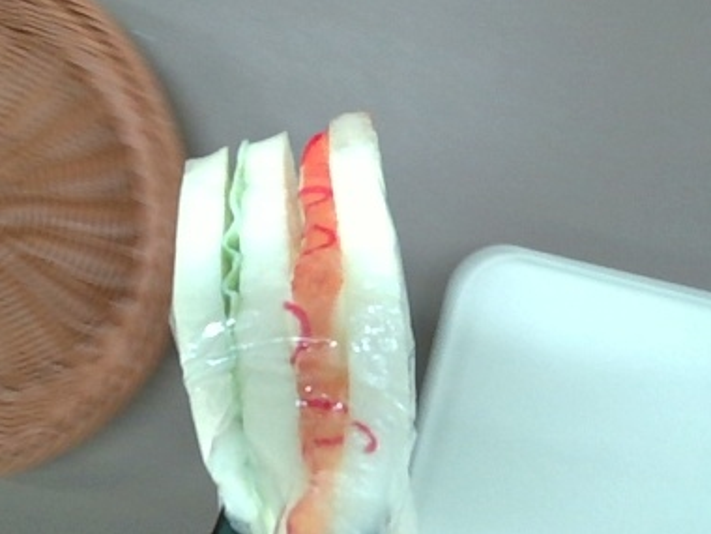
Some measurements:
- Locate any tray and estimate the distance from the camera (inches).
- <693, 474>, 17.5 inches
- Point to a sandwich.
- <302, 383>
